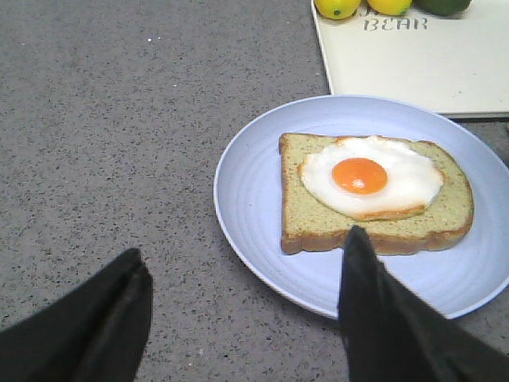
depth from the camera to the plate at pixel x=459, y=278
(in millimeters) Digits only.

315

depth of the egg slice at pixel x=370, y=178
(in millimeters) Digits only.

340

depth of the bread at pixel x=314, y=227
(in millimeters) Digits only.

325

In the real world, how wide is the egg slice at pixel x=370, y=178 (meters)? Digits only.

0.106

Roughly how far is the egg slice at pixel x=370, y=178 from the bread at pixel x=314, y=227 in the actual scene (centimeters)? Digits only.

5.8

